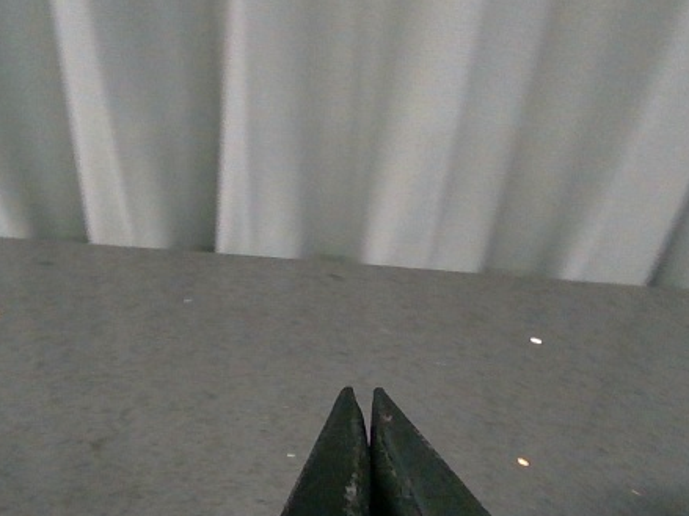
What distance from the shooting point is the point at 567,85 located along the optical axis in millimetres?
535

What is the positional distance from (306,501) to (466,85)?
0.481m

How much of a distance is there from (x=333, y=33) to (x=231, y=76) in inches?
3.48

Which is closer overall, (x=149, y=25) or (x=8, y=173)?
(x=149, y=25)

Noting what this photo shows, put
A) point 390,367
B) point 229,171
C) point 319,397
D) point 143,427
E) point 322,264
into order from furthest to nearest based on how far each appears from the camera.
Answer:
point 322,264 → point 229,171 → point 390,367 → point 319,397 → point 143,427

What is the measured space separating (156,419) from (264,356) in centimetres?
10.3

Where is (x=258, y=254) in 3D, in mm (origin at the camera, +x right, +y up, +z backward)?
(-87, 3, -620)

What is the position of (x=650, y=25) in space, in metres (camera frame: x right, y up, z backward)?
(0.231, 0.176, -0.498)

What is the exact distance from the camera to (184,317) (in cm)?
53.8

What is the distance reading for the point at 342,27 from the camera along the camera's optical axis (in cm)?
50.6

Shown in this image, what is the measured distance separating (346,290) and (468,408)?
6.76 inches

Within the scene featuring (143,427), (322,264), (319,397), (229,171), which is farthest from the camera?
(322,264)

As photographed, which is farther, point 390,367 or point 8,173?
point 8,173

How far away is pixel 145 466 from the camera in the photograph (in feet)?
1.311

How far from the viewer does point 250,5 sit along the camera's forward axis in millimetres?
465

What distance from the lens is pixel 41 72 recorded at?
0.526 m

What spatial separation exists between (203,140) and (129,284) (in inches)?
5.96

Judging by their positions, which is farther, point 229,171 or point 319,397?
point 229,171

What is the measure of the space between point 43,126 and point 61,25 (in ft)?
0.386

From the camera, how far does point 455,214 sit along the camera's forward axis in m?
0.588

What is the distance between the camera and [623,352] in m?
0.544

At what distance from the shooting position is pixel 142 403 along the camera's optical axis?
1.463 feet

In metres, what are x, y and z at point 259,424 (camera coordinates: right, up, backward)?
(-0.061, -0.118, -0.439)
